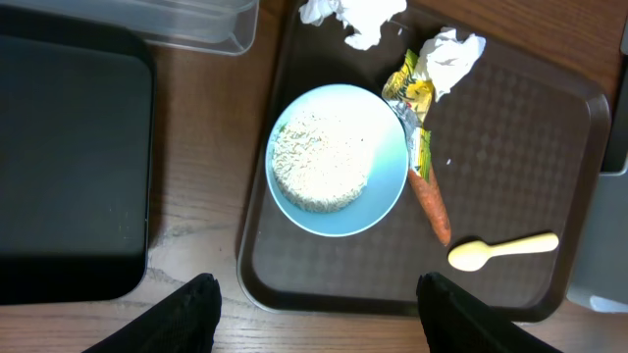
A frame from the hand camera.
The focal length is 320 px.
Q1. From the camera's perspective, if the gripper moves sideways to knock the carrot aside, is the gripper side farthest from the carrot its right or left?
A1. left

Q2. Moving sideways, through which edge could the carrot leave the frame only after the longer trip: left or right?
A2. left

